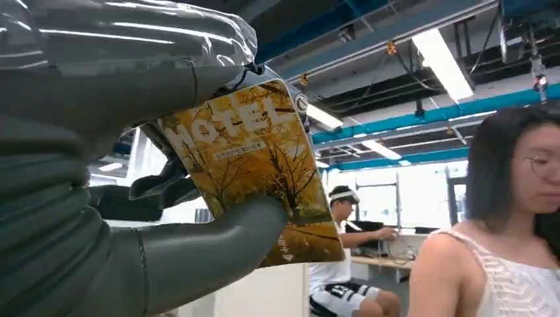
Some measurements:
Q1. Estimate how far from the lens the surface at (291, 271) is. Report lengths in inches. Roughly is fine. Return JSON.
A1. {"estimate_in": 20}

